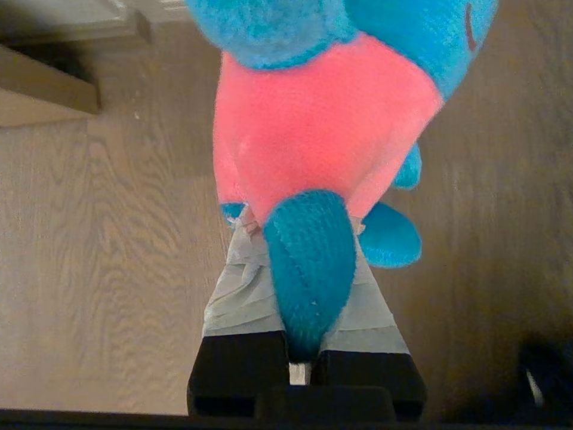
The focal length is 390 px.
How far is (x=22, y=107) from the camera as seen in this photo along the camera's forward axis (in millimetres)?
434

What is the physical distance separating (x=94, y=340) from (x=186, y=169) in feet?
1.044

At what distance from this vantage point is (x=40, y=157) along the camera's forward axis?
0.563 metres

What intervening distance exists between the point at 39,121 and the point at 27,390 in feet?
1.471

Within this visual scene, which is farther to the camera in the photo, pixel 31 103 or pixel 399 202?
pixel 399 202

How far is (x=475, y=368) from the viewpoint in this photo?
0.608 metres

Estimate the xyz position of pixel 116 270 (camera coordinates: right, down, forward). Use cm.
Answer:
(-26.7, 8.7, 58.6)

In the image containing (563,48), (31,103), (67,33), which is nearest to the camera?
(31,103)

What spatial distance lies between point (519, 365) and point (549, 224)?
0.215m

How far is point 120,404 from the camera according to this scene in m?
0.617

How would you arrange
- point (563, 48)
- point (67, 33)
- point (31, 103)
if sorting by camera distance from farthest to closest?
point (563, 48) > point (67, 33) > point (31, 103)

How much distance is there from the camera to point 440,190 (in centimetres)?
57.5

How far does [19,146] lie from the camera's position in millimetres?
561

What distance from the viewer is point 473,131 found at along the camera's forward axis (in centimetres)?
56.5

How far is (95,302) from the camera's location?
0.593 metres

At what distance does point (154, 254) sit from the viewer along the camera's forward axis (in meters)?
0.583

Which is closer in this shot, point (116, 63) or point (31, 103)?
point (31, 103)

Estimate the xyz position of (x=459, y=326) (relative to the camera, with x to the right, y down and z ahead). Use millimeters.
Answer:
(255, 166, 600)

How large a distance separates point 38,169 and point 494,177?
2.210ft

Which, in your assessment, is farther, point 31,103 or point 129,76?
point 129,76

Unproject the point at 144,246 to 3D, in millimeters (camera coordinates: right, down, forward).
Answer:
(-220, 48, 581)

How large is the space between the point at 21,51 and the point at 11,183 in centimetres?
20.0

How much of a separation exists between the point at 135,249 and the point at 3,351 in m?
0.298
